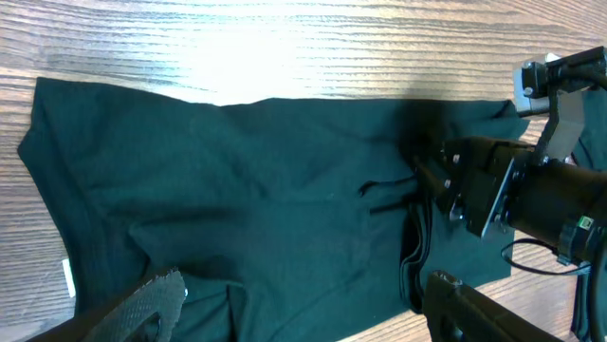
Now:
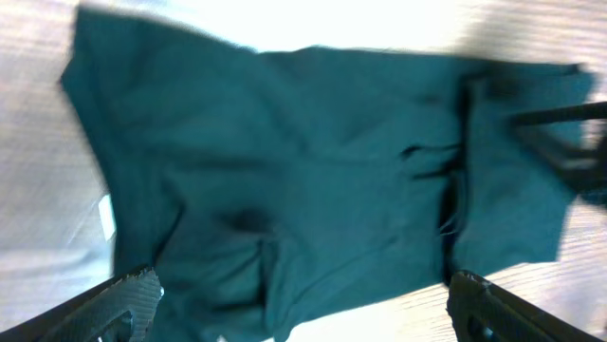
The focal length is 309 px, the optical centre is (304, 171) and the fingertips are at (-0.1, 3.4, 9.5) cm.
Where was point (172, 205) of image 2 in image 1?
[136, 260]
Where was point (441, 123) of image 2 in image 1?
[392, 159]
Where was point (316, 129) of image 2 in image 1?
[275, 175]
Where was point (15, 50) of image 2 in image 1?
out of view
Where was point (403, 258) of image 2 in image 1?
[371, 290]
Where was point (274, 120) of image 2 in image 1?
[234, 169]
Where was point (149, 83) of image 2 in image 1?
[109, 144]
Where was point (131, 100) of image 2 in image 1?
[92, 162]
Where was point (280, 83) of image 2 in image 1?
[238, 134]
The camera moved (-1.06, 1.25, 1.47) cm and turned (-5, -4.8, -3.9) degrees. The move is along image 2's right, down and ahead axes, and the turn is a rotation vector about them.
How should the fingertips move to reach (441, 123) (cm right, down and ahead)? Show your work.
Same point in image 1: (392, 159)
Lens distortion: small
With the camera's turn undone = (392, 159) rotated by (5, 4.8, 3.9) degrees = (423, 138)
Parallax in x = 423 − 441 = -18 px
Pixels from centre = 423 − 304 = 119 px
Depth = (focal length × move right − pixels from centre × move ahead) ÷ parallax = (309 × (-1.06) − 119 × 1.47) ÷ (-18) = (-327.54 − 174.93) ÷ (-18) = -502.47 ÷ (-18) = 27.9 cm
Right of the camera = (x − centre x) × depth ÷ focal length = (441 − 304) × 27.9 ÷ 309 = 12.4 cm
Down from the camera = (y − centre y) × depth ÷ focal length = (123 − 171) × 27.9 ÷ 309 = -4.3 cm
From the fingertips = (right, down, depth) − fingertips = (12.4, -4.3, 27.9) − (-0.1, 3.4, 9.5) = (12.5, -7.7, 18.4) cm
If I closed now, would that point be between the fingertips? no
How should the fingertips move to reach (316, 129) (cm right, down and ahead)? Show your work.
Same point in image 1: (275, 175)
Lens distortion: small
With the camera's turn undone = (275, 175) rotated by (5, 4.8, 3.9) degrees = (302, 147)
Parallax in y = 147 − 129 = 18 px
Pixels from centre = 147 − 171 = -24 px
Depth = (focal length × move down − pixels from centre × move ahead) ÷ parallax = (309 × 1.25 − (-24) × 1.47) ÷ 18 = (386.25 − (-35.28)) ÷ 18 = 421.53 ÷ 18 = 23.4 cm
Right of the camera = (x − centre x) × depth ÷ focal length = (316 − 304) × 23.4 ÷ 309 = 0.9 cm
Down from the camera = (y − centre y) × depth ÷ focal length = (129 − 171) × 23.4 ÷ 309 = -3.2 cm
From the fingertips = (right, down, depth) − fingertips = (0.9, -3.2, 23.4) − (-0.1, 3.4, 9.5) = (1.0, -6.6, 13.9) cm
If I closed now, would that point be between the fingertips? no
